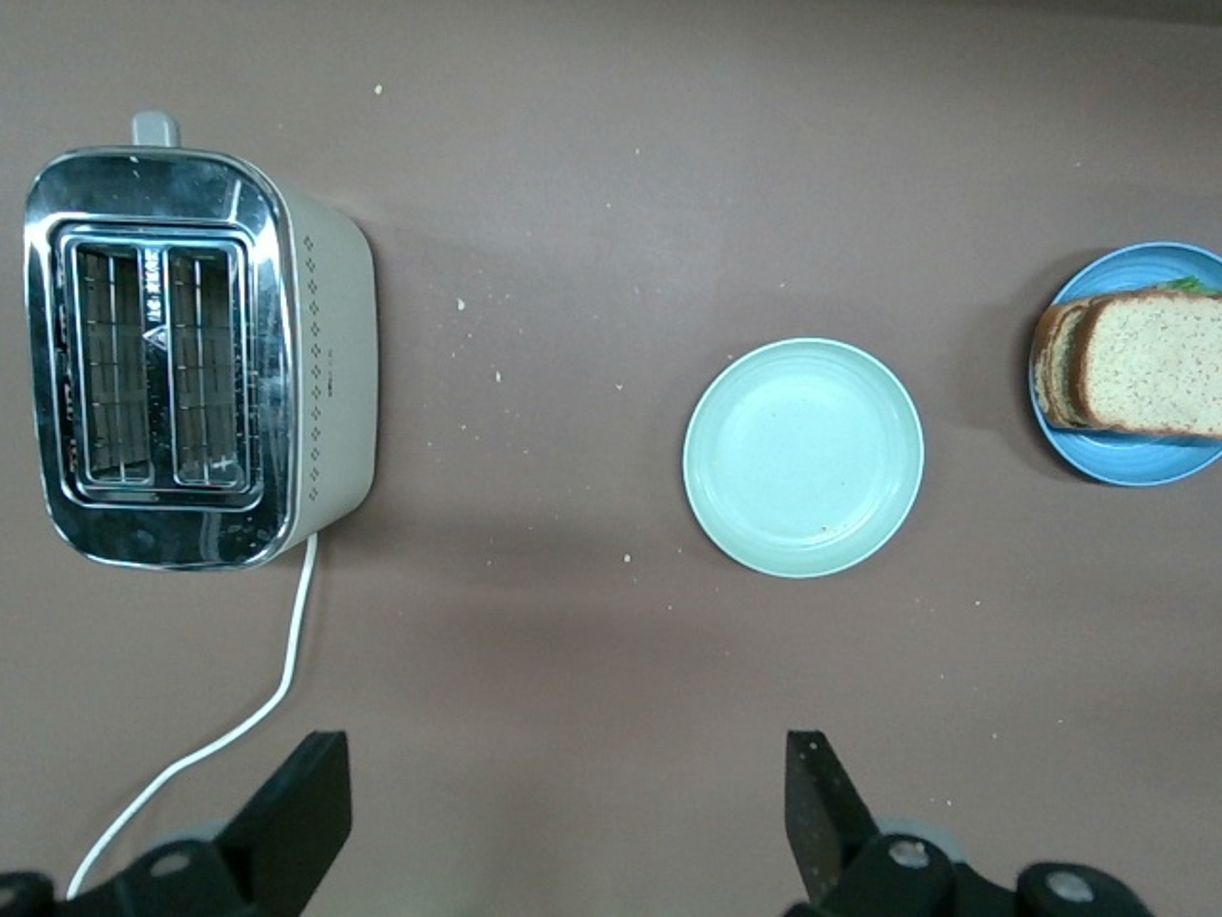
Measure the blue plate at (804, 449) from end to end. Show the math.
True size ≈ 19.6 cm
Edge pixels: (684, 457), (923, 457)
Size in the image = 923 − 684 = 239 px
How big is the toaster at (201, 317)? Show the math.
True size ≈ 24.2 cm
Edge pixels: (195, 149), (210, 568)
Size in the image = √((210 − 195)² + (568 − 149)²) = 419 px
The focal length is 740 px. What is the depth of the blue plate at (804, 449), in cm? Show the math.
Distance = focal length × true size / size in the image = 740 × 19.6 / 239 = 60.7 cm
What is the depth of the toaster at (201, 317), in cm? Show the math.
Distance = focal length × true size / size in the image = 740 × 24.2 / 419 = 42.7 cm
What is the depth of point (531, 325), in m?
0.61
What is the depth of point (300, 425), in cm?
44.5
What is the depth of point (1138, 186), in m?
0.60
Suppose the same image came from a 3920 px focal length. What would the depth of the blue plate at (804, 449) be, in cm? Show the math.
Distance = focal length × true size / size in the image = 3920 × 19.6 / 239 = 321.5 cm
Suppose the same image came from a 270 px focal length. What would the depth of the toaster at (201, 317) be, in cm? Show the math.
Distance = focal length × true size / size in the image = 270 × 24.2 / 419 = 15.6 cm
